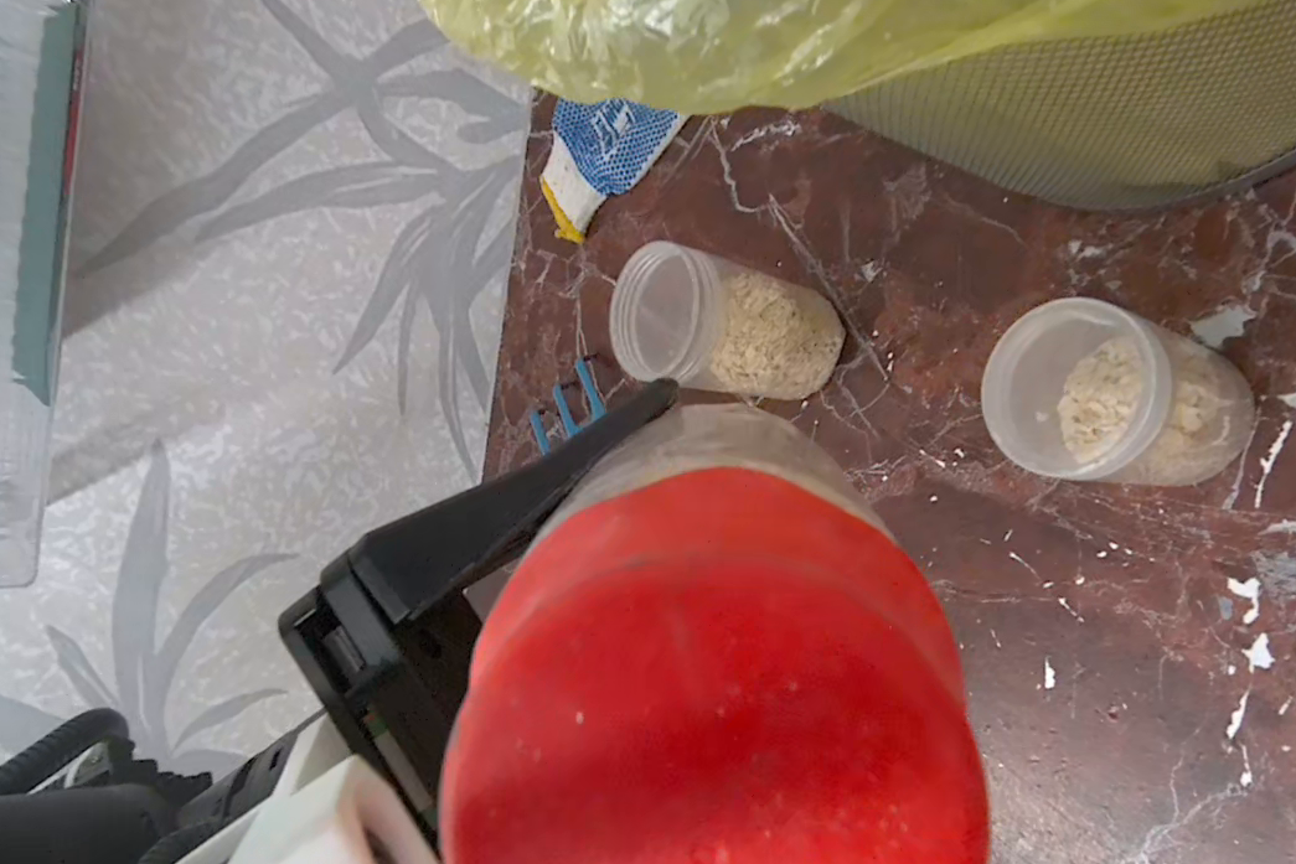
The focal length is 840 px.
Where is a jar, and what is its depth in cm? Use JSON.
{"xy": [713, 324], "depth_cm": 40.2}
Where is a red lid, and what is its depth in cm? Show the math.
Position in the image: (713, 767)
Opposite edges: (445, 840), (966, 723)
Apparent size = √((966 − 445)² + (840 − 723)²) = 534 px
Real size ≈ 6.0 cm
Distance = focal length × real size ÷ apparent size = 840 × 6.0 ÷ 534 = 9.4 cm
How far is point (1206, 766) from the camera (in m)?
0.34
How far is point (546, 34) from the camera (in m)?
0.20
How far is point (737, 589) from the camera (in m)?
0.09
